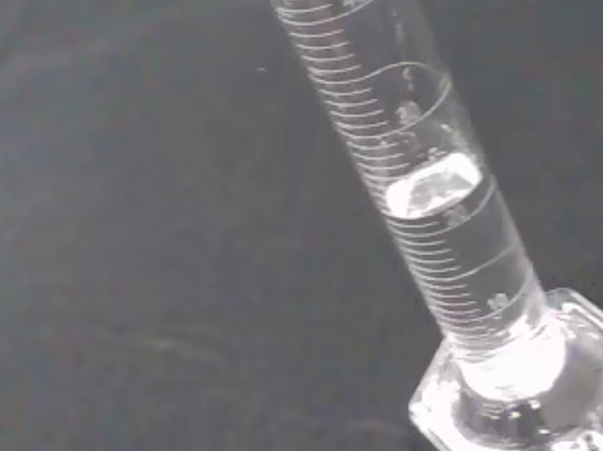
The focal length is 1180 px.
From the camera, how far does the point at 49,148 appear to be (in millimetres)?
506

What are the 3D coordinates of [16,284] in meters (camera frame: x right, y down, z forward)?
(-0.102, 0.022, 0.441)

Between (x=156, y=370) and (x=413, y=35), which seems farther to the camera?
(x=156, y=370)

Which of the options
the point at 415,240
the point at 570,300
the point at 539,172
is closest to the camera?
the point at 415,240

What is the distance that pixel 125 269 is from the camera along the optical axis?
41.9 centimetres

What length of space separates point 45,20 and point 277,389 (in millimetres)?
323

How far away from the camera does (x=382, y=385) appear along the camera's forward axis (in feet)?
1.067

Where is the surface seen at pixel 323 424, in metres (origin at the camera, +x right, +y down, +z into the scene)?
(0.006, 0.055, 0.324)

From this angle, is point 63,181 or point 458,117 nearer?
point 458,117

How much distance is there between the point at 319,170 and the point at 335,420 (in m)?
0.115

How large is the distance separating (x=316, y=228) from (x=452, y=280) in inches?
5.21

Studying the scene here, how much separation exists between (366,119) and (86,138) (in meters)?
0.281

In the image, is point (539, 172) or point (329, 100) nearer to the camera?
point (329, 100)

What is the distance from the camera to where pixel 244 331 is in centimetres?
36.7

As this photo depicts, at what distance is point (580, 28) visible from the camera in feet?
1.344

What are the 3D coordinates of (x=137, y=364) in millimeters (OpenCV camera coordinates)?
(-51, 44, 378)

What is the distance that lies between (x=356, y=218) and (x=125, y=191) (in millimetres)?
111

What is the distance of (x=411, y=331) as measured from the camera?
0.336 meters

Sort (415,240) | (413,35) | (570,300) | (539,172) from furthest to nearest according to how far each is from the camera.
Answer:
(539,172) → (570,300) → (415,240) → (413,35)

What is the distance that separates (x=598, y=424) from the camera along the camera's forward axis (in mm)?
279

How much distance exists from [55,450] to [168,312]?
5.6 centimetres

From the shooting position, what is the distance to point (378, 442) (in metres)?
0.311

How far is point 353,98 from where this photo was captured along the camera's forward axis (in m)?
0.233
